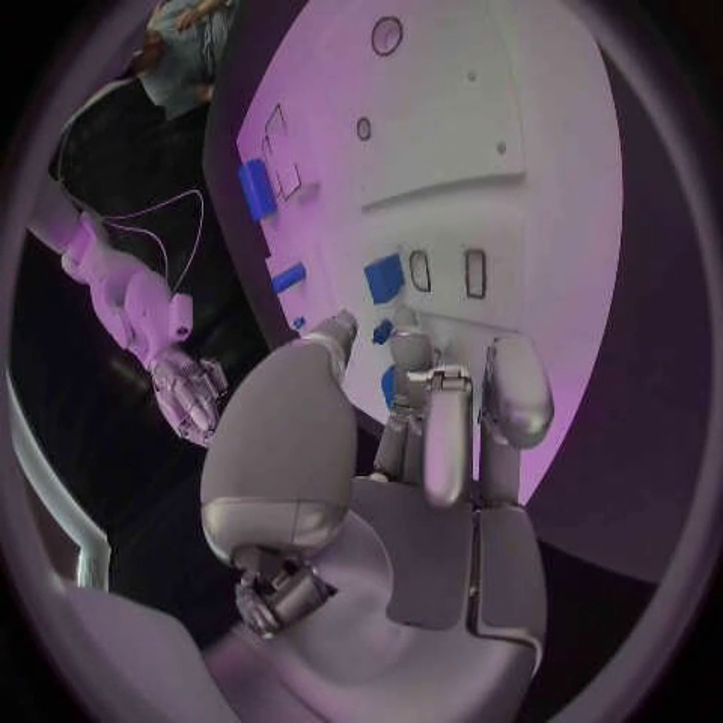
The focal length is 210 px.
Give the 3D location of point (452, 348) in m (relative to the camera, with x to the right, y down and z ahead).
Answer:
(0.068, -0.008, 0.151)

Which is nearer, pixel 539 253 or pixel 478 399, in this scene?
pixel 539 253

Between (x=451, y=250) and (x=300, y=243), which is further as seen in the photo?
(x=300, y=243)

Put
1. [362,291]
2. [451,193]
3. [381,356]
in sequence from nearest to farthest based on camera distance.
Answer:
[451,193], [362,291], [381,356]

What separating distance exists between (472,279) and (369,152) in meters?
0.091

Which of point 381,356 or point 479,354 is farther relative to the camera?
point 381,356

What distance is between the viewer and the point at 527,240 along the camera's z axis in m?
0.079

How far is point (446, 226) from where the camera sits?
10.2 cm

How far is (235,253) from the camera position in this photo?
0.441 meters

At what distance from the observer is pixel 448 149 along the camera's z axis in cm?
7.8

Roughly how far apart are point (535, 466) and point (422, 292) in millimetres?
154

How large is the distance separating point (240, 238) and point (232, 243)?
3.36 inches

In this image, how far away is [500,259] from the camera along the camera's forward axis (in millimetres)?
90

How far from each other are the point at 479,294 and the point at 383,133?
9.7cm

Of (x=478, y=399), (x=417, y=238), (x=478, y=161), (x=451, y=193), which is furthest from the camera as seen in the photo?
(x=478, y=399)

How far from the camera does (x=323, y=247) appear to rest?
19.6cm

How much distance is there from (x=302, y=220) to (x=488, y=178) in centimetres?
18.5

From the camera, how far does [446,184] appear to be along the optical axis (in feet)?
0.308

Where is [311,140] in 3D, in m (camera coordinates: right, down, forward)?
(-0.045, -0.150, 0.133)

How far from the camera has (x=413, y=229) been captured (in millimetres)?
118

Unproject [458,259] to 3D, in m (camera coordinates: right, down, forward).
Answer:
(0.055, -0.048, 0.107)

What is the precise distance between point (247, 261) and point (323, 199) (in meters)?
0.332

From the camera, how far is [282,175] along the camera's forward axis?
0.506 ft
